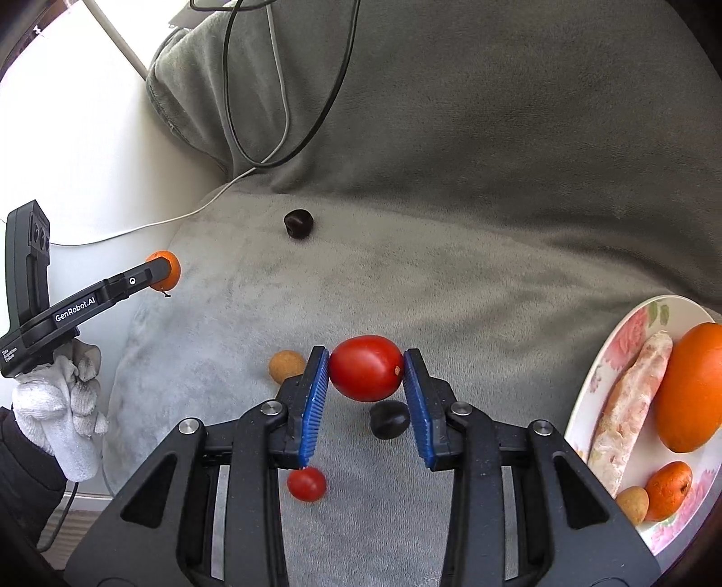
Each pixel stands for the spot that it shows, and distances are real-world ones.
Straight-line distance, the point at 355,236 to the point at 269,160: 15.9cm.
Straight-line distance, the point at 477,128 to the point at 363,433: 20.1cm.
Between the point at 361,297 and the point at 269,160, the lens is nearest to the point at 361,297.
The depth of the point at 477,128 is 14.2cm.
